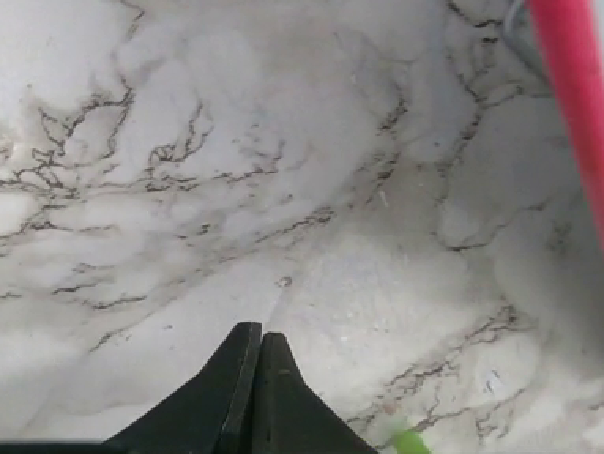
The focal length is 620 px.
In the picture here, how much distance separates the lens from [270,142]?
225mm

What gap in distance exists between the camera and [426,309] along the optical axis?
24.9 cm

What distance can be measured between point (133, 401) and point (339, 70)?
0.463ft

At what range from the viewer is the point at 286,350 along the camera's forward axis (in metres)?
0.124

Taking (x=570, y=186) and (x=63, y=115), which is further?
(x=570, y=186)

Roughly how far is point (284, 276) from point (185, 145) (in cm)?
5.9

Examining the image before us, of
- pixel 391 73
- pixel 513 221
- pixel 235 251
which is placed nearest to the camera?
pixel 235 251

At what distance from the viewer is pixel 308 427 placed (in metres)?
0.085

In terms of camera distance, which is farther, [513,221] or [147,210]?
[513,221]

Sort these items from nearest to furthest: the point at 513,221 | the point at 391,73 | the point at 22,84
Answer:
the point at 22,84, the point at 391,73, the point at 513,221

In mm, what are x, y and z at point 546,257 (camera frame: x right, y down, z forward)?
(105, 14, 269)

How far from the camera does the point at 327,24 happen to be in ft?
0.762

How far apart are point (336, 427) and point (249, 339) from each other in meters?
0.049

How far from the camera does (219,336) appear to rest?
0.719ft

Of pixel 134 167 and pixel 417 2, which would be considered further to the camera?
pixel 417 2

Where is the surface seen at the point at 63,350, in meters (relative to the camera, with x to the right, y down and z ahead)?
(-0.079, 0.041, 0.201)

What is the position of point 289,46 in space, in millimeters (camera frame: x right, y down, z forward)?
(-5, -65, 227)

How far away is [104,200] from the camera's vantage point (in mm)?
205

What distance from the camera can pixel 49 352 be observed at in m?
0.199

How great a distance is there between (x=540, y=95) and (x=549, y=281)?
79 mm

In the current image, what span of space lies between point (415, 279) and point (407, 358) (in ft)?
0.104

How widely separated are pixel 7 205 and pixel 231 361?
11.8 centimetres

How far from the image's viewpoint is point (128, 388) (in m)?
0.208
